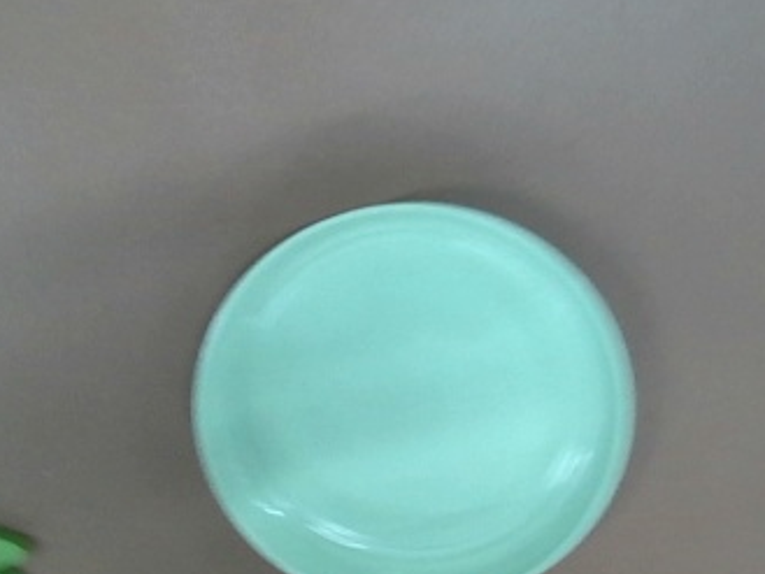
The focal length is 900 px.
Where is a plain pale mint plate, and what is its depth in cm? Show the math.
Location: (415, 382)
Opposite edges: (194, 405), (633, 405)
Size in pixels = 633 - 194 = 439 px
Physical size ≈ 20.0 cm
Distance from the camera = focal length * physical size / size in pixels = 900 * 20.0 / 439 = 41.0 cm
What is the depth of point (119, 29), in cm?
39.5
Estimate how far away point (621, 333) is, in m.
0.427
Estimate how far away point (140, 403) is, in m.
0.438
